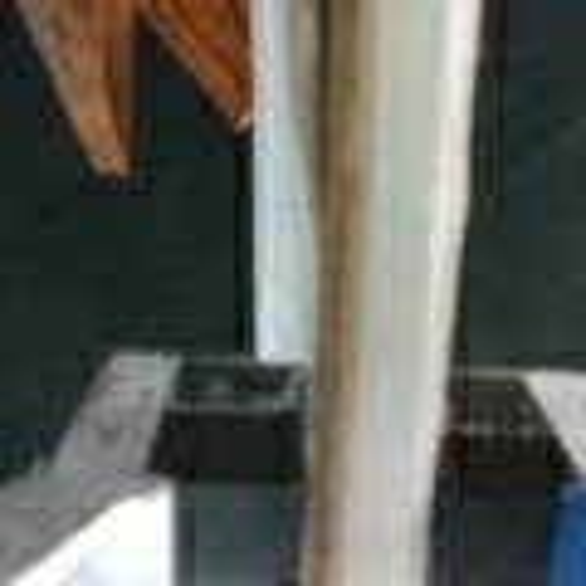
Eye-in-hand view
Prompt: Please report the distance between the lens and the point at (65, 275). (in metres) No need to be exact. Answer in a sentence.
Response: The point at (65, 275) has a depth from the camera of 0.60 metres.

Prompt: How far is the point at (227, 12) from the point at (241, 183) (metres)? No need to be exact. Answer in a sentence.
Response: In the real scene, the point at (227, 12) and the point at (241, 183) are separated by 0.27 metres, point to point.

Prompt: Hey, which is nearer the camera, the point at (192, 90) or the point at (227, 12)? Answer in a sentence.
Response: Between the point at (192, 90) and the point at (227, 12), the one that comes first in depth is the point at (227, 12).

